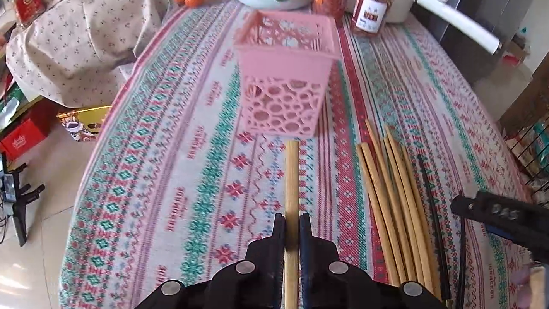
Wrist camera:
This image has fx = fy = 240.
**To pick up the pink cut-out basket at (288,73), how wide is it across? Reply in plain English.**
I'd say 2.6 inches.

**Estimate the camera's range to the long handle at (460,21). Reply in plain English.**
Around 12.8 inches.

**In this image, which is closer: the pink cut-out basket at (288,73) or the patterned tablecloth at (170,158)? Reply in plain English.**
The pink cut-out basket, by the look of it.

